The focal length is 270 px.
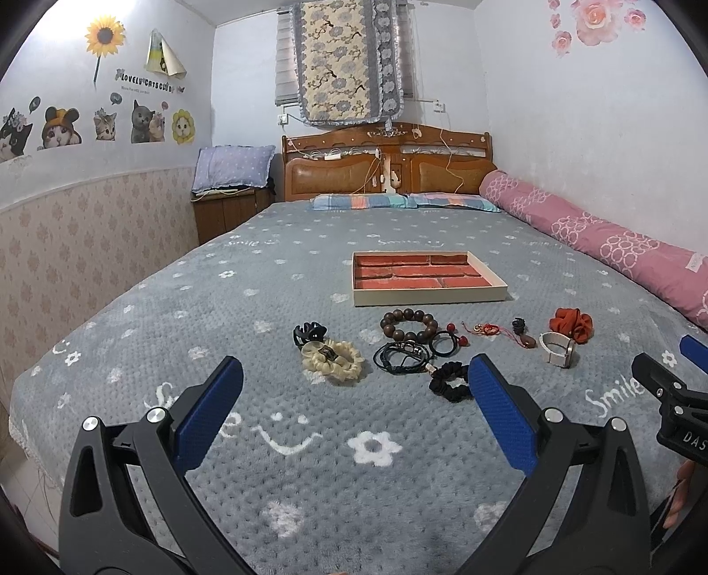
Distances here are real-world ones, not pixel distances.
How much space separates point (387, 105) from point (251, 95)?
123.2cm

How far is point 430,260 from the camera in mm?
736

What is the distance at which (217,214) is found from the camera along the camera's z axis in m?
1.935

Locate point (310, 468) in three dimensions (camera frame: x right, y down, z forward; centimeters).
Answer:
(-4.1, 17.8, 21.4)

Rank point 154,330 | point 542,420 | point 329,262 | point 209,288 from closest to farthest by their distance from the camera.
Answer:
point 542,420 → point 154,330 → point 209,288 → point 329,262

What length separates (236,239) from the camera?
1.050 meters

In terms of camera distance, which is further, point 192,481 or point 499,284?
point 499,284

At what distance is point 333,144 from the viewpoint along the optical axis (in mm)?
2068

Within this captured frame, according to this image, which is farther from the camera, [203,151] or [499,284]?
[203,151]

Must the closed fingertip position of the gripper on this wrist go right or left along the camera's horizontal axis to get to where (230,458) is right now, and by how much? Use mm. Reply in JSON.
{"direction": "left", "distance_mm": 125}

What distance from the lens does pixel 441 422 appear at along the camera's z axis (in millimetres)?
263

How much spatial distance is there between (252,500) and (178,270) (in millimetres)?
766

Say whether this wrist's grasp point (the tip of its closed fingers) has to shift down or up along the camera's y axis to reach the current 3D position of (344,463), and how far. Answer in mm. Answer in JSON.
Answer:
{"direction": "down", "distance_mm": 139}

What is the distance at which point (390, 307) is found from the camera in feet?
1.713

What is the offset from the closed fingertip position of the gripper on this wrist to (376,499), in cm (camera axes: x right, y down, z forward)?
(2.0, 15.5, 5.2)

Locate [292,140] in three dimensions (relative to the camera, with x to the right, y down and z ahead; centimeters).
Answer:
(-52.3, -119.4, 206.3)

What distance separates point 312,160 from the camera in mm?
2069

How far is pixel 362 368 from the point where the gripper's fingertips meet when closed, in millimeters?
252

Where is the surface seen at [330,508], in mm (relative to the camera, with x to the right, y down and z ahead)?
(-20, 194, 173)

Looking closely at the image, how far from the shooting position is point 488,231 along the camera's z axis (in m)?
1.123

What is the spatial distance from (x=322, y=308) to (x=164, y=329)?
31.8 centimetres

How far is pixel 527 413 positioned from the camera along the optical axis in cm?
6.7

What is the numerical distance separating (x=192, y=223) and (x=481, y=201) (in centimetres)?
221.9

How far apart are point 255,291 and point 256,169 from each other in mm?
1654

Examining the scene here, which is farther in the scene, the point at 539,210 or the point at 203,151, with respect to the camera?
the point at 203,151

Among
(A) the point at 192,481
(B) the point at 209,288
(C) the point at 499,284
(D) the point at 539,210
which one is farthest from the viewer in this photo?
(D) the point at 539,210

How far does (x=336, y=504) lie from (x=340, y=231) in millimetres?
1038
